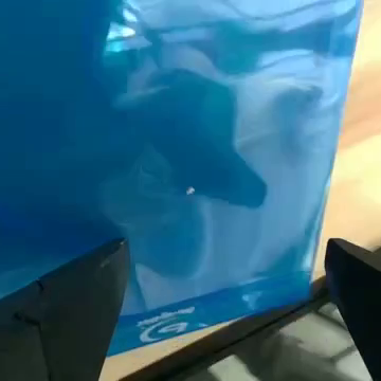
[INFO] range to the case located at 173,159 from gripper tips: 35 millimetres
